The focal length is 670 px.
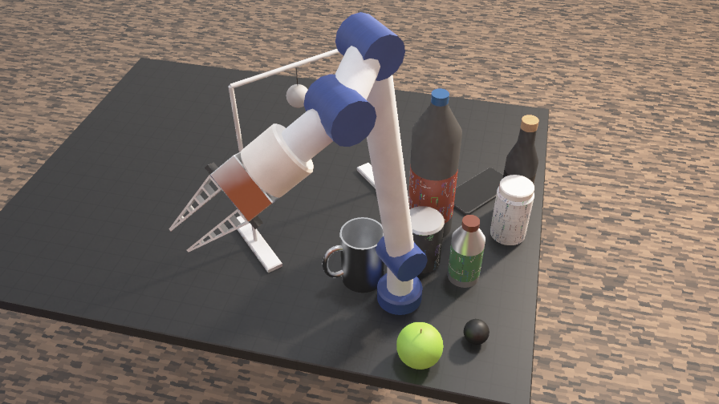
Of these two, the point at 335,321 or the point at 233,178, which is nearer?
the point at 233,178

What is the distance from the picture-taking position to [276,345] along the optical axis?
1.138 m

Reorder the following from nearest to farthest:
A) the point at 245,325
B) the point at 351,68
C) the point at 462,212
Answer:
the point at 351,68 < the point at 245,325 < the point at 462,212

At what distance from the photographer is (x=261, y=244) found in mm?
1294

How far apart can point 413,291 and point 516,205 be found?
0.809 ft

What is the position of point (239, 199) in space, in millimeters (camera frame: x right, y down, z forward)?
(-142, -2, 798)

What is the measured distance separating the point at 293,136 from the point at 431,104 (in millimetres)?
423

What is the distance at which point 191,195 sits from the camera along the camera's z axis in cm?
141.6

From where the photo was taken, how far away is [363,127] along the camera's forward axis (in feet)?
2.555

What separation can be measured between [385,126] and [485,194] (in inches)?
22.04

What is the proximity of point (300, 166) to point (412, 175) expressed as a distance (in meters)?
0.487

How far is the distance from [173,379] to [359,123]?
1.287 m

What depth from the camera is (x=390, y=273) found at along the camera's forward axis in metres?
1.142

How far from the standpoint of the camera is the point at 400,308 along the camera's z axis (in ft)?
3.822

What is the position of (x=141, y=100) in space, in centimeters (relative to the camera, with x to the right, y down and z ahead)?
(-54.2, -25.2, 167.8)

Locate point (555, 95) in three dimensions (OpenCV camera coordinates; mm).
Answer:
(811, -439, 2788)

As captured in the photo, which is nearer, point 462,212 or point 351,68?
point 351,68

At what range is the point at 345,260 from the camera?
3.881ft

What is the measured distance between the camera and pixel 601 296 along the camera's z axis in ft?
6.595

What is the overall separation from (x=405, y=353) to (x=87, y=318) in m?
0.565

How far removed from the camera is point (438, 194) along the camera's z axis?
48.51 inches

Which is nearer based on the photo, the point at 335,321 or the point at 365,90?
the point at 365,90

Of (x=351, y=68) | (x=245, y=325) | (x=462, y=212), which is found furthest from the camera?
(x=462, y=212)
